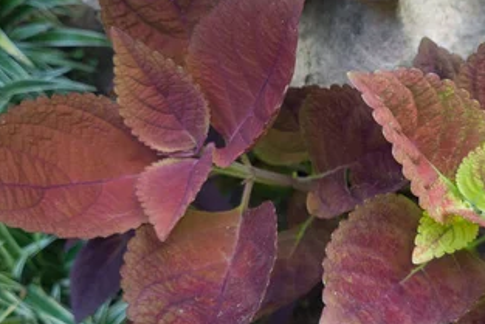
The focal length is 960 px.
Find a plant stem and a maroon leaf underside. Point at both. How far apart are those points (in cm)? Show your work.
Plant stem: at (264, 175), depth ≈ 40.7 cm
Maroon leaf underside: at (199, 286), depth ≈ 35.8 cm
Offset across the image ≈ 4.4 cm
Depth offset = 40.7 - 35.8 = 4.9 cm
Distance = √(offset across the image² + depth offset²) = √(4.4² + 4.9²) = 6.6 cm
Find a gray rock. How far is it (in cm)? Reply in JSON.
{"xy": [434, 11], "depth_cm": 50.7}
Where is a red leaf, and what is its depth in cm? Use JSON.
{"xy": [50, 168], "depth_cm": 35.0}
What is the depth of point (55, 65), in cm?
63.7
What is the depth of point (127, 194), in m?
0.36
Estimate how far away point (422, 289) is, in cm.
37.1
